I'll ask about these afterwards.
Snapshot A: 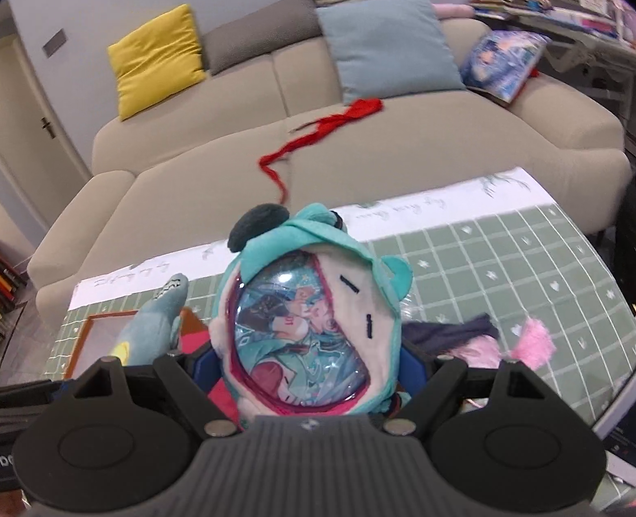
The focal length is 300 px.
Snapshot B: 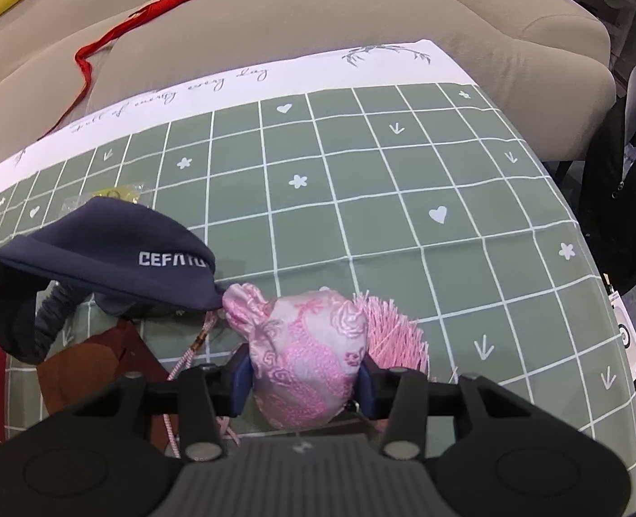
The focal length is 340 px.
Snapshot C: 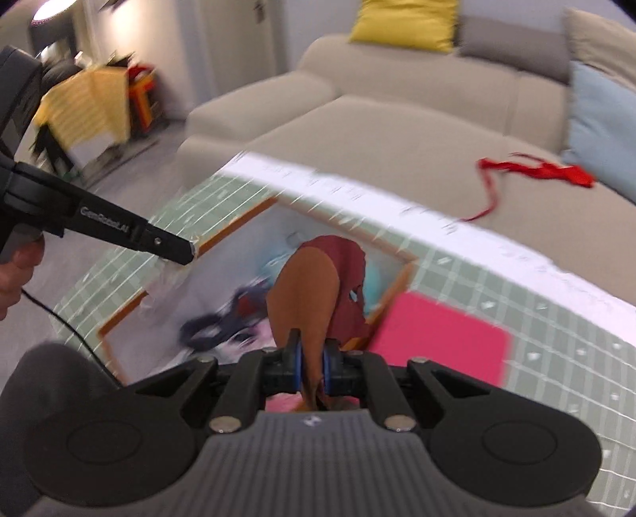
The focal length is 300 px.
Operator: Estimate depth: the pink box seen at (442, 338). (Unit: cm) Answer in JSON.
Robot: {"estimate_cm": 24}
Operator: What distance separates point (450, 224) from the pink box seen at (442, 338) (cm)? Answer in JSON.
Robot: {"estimate_cm": 34}
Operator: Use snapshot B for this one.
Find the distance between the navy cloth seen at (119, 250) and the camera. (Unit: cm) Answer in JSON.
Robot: {"estimate_cm": 14}
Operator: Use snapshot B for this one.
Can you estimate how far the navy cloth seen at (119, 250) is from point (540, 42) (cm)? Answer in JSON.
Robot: {"estimate_cm": 69}
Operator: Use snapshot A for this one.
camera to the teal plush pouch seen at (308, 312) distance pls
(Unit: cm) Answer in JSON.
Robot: {"estimate_cm": 12}
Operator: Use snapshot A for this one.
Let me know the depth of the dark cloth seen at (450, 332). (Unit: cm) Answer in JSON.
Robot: {"estimate_cm": 31}
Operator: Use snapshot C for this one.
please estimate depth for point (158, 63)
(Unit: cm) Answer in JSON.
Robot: {"estimate_cm": 193}
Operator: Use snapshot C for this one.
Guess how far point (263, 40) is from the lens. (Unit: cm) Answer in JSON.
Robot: {"estimate_cm": 222}
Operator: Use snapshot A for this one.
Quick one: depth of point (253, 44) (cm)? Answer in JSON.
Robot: {"estimate_cm": 93}
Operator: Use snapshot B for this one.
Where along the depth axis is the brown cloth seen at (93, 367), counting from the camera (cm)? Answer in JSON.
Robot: {"estimate_cm": 17}
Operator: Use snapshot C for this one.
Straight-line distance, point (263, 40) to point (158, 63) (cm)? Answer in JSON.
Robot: {"estimate_cm": 101}
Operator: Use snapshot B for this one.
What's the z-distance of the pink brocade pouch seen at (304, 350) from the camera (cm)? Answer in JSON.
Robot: {"estimate_cm": 11}
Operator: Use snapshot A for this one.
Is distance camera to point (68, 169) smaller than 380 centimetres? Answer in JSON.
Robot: {"estimate": true}
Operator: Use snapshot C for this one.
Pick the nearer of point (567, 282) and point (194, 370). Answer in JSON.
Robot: {"estimate": "point (194, 370)"}
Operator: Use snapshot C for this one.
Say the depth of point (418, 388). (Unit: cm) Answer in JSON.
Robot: {"estimate_cm": 8}
